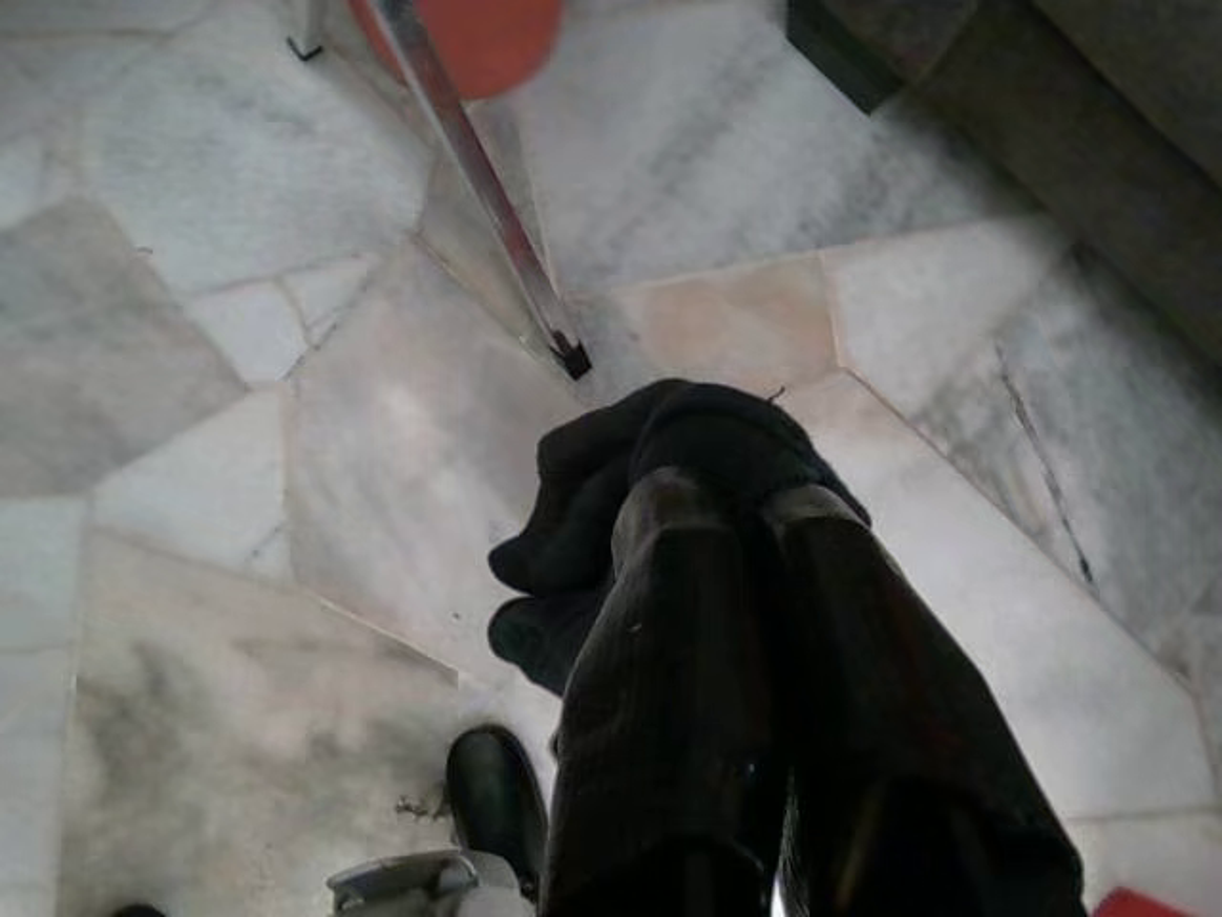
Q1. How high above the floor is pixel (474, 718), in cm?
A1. 0.0 cm

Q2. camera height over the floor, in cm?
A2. 68.4 cm

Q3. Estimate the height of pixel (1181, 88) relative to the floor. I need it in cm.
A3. 25.8 cm

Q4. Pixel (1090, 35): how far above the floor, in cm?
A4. 24.1 cm

